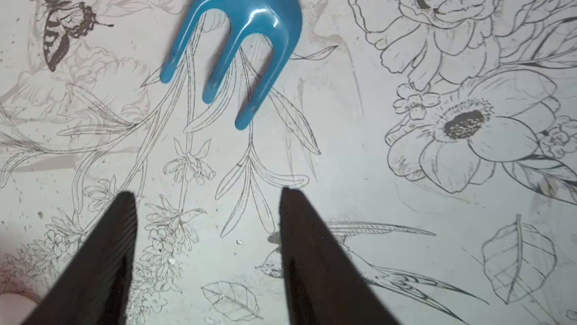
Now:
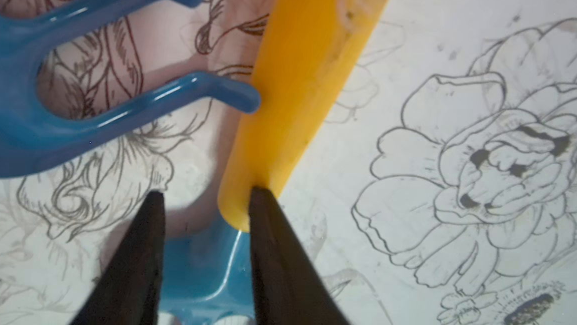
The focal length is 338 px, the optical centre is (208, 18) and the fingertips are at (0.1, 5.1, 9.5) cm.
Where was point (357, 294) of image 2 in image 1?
[340, 59]
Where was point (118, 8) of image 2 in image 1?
out of view
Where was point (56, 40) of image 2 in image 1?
out of view
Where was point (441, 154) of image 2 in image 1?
out of view
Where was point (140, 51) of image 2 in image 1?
out of view
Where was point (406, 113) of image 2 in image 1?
out of view
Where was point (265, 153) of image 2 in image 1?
out of view
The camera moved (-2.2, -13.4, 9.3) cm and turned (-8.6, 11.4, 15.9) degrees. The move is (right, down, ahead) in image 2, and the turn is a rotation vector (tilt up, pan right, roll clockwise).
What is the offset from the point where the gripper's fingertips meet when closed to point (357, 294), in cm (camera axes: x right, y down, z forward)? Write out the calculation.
Match in image 1: (340, 59)
Lens distortion: small
Corrected for the turn = (340, 59) rotated by (8.6, -11.4, -15.9) degrees = (267, -19)
Shift in y = -19 − 294 = -313 px
Pixels from centre = -19 − 18 = -37 px
Depth = (focal length × move down − pixels from centre × move ahead) ÷ shift = (338 × (-13.4) − (-37) × 9.3) ÷ (-313) = (-4529.2 − (-344.1)) ÷ (-313) = -4185.1 ÷ (-313) = 13.4 cm
Right of the camera ≈ 5.9 cm
Down from the camera ≈ 10.2 cm
From the fingertips = (right, down, depth) − fingertips = (5.9, 10.2, 13.4) − (0.1, 5.1, 9.5) = (5.8, 5.1, 3.9) cm
Would the fingertips close on that exact spot? no
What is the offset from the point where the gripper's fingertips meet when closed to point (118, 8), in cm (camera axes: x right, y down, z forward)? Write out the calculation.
Match in image 1: out of view, so can't triangulate
Estimated depth ≈ 8.9 cm
Right of the camera = (x − centre x) × depth ÷ focal length = (118 − 208) × 8.9 ÷ 338 = -2.4 cm
Down from the camera = (y − centre y) × depth ÷ focal length = (8 − 18) × 8.9 ÷ 338 = -0.3 cm
From the fingertips = (right, down, depth) − fingertips = (-2.4, -0.3, 8.9) − (0.1, 5.1, 9.5) = (-2.5, -5.4, -0.6) cm
Would the fingertips close on that exact spot? no
